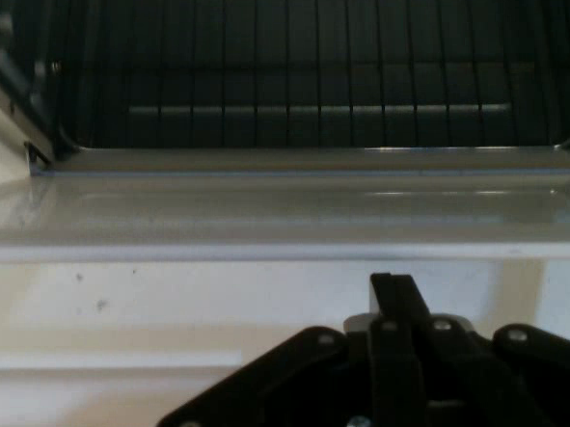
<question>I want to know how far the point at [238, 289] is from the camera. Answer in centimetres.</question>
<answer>Approximately 43.0 cm</answer>
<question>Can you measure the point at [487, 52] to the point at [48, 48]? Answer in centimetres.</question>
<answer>Approximately 32.7 cm</answer>
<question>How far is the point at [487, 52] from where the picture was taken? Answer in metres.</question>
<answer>Approximately 0.459 m</answer>
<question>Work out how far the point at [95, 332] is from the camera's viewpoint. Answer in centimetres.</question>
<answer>Approximately 42.1 cm</answer>
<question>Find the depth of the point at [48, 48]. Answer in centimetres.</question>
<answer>Approximately 40.8 cm</answer>
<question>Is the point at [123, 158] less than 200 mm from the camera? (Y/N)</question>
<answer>N</answer>
